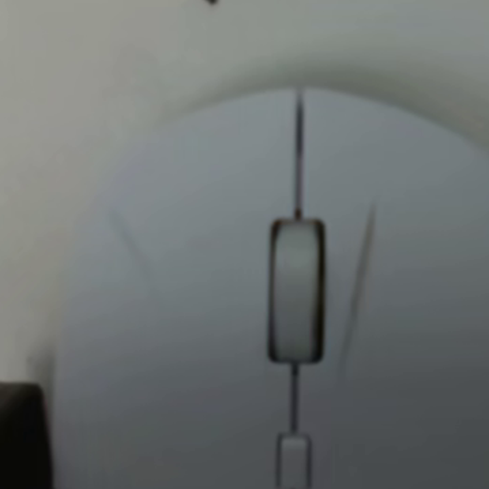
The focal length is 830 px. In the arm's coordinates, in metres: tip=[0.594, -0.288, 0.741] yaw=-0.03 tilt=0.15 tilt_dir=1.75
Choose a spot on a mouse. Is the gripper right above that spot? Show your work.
Mouse: at (298, 327)
Where the gripper would land: (329, 410)
Error right in the image ~ -0.005 m
Error up in the image ~ 0.020 m
Image right, in the arm's axes = (cos(yaw), sin(yaw)) = (cos(-0.03), sin(-0.03)) = (1.000, -0.030)
Image up, in the arm's axes = (-sin(yaw), cos(yaw)) = (0.030, 1.000)
Move = error right * image right + error up * image up = -0.005 * (1.000, -0.030) + 0.020 * (0.030, 1.000) = (-0.004, 0.020) m
New position = tip + move = (0.594, -0.288) + (-0.004, 0.020) = (0.590, -0.268) m
Length of the move = sqrt((-0.004)**2 + 0.020**2) = 0.02040 m
Lined up (within 0.02 m)? 0.02040 >= 0.02, so no
